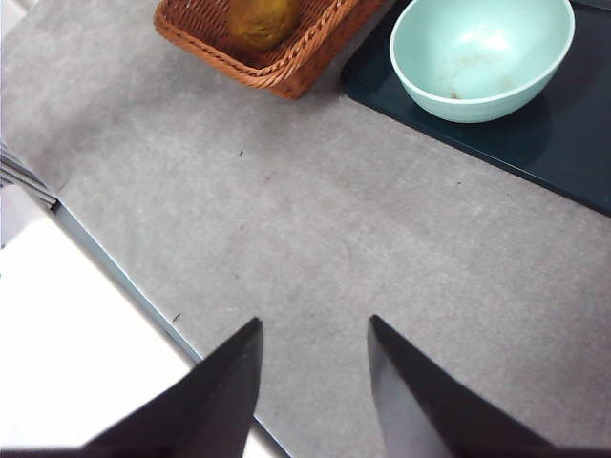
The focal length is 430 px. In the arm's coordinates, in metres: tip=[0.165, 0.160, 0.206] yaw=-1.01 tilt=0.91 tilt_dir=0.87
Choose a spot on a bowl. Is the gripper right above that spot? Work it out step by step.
Bowl: at (472, 59)
Spot straight below the gripper: (414, 398)
Gap right in the image ≈ 0.075 m
Gap up in the image ≈ 0.256 m
Image right, in the arm's axes = (cos(yaw), sin(yaw)) = (cos(-1.01), sin(-1.01)) = (0.532, -0.847)
Image up, in the arm's axes = (-sin(yaw), cos(yaw)) = (0.847, 0.532)
Move = gap right × image right + gap up × image up = 0.075 × (0.532, -0.847) + 0.256 × (0.847, 0.532) = (0.257, 0.073) m
Target = tip + move = (0.165, 0.160) + (0.257, 0.073) = (0.422, 0.233) m
Length of the move = √(0.257² + 0.073²) = 0.267 m
Lined up (within 0.02 m)? 0.267 ≥ 0.02, so no
